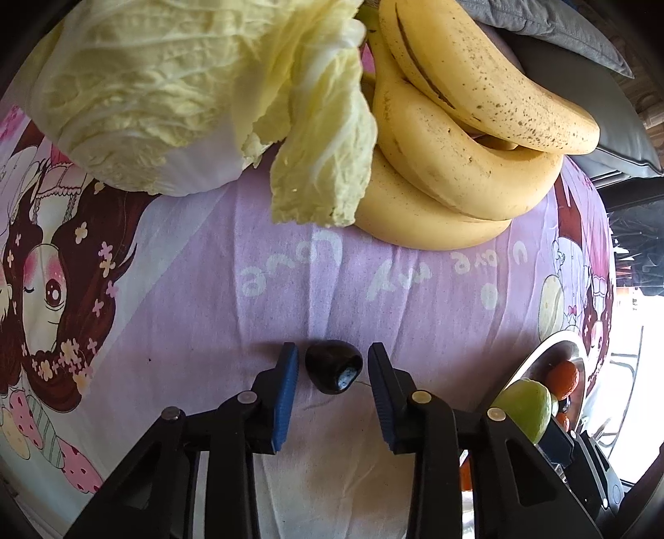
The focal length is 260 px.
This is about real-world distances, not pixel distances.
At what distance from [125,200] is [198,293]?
0.081m

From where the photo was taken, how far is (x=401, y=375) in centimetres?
10.2

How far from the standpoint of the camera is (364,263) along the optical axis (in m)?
0.144

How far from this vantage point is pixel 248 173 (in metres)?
0.132

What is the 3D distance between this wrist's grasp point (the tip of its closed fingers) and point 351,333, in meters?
0.018

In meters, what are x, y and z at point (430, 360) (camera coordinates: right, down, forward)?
(0.066, 0.050, 0.154)

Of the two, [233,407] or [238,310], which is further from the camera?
[238,310]

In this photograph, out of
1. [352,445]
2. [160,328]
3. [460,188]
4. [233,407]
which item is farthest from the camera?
[352,445]

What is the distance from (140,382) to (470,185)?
0.208 metres

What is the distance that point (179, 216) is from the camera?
12.3cm

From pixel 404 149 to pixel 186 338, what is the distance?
0.471ft

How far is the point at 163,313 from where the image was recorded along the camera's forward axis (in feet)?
0.392

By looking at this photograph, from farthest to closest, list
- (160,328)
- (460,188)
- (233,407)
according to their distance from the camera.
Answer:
(160,328), (460,188), (233,407)

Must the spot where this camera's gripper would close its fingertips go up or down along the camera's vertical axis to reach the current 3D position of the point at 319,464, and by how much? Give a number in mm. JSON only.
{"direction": "down", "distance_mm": 83}

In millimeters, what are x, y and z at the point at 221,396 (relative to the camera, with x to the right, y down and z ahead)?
(-62, 63, 125)

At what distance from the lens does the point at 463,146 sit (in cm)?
8.8

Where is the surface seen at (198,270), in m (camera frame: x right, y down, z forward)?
(-0.072, -0.008, 0.125)

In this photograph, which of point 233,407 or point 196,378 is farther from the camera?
point 196,378

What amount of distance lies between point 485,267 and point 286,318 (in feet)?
0.490

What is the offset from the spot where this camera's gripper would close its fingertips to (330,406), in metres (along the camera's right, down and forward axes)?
(0.000, 0.037, 0.007)

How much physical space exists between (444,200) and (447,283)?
0.070 metres

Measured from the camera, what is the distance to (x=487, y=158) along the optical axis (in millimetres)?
93

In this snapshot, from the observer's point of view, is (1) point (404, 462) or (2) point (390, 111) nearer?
(2) point (390, 111)

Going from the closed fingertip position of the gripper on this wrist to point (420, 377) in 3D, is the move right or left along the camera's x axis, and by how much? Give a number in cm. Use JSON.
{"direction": "right", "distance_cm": 5.9}

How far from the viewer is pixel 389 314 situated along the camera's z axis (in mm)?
148

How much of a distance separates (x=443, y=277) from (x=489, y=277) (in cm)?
4.7

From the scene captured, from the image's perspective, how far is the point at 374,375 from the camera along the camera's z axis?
4.26 inches
